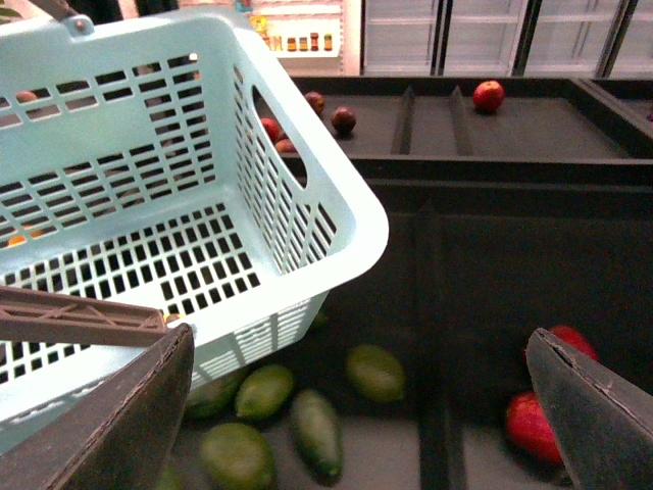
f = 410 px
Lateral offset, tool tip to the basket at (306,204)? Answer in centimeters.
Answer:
left by 2.3cm
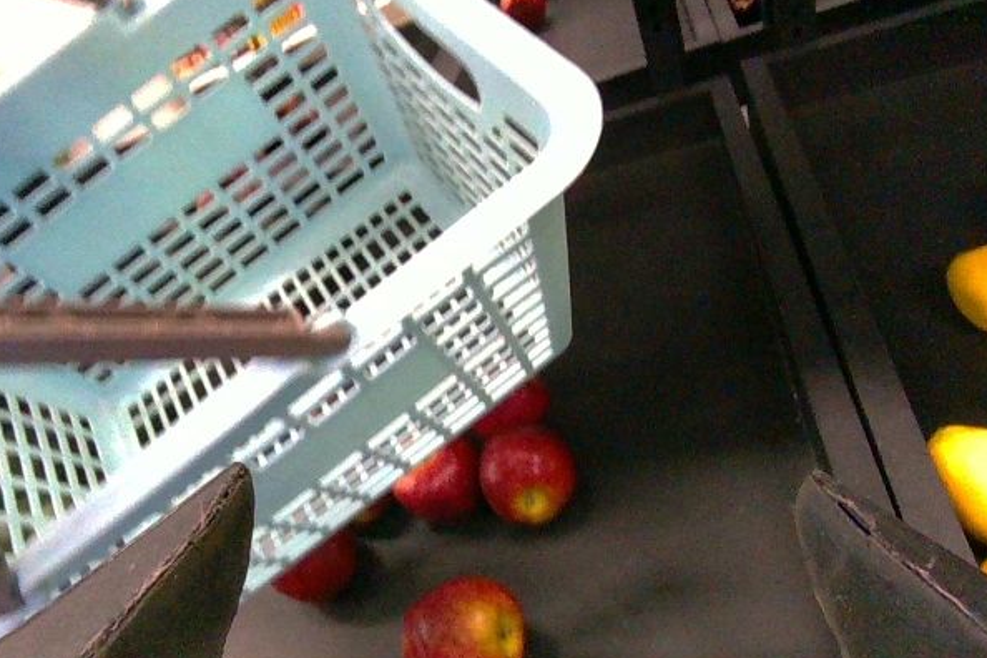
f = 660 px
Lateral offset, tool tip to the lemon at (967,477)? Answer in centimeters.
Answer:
right by 30.3cm
